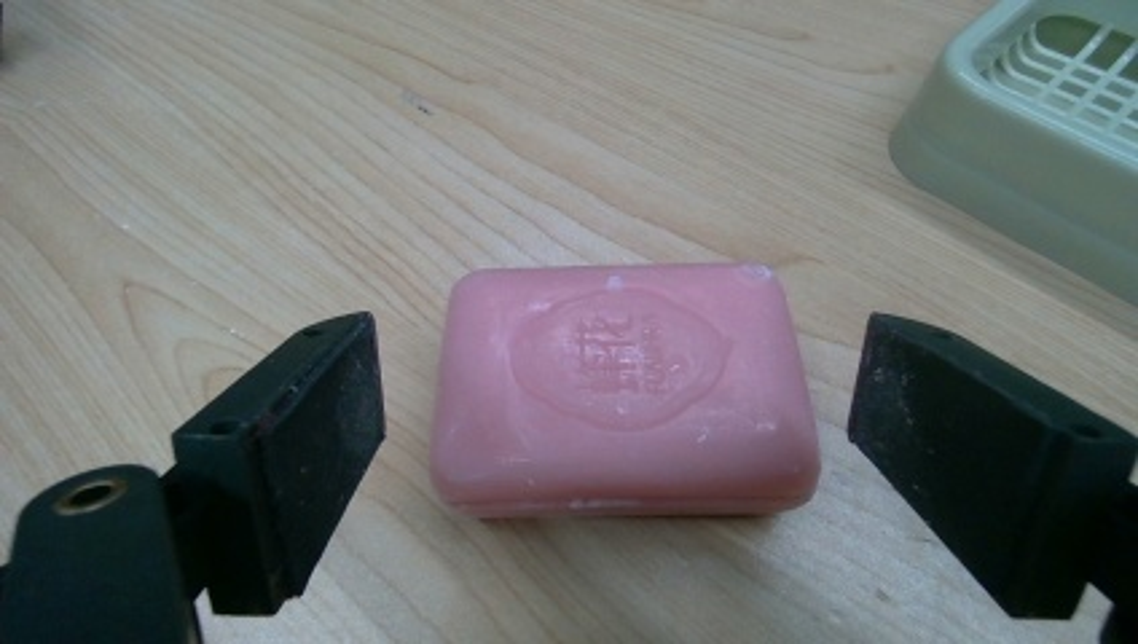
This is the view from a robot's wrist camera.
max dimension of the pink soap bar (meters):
0.074
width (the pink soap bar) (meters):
0.053
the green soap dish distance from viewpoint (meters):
0.149
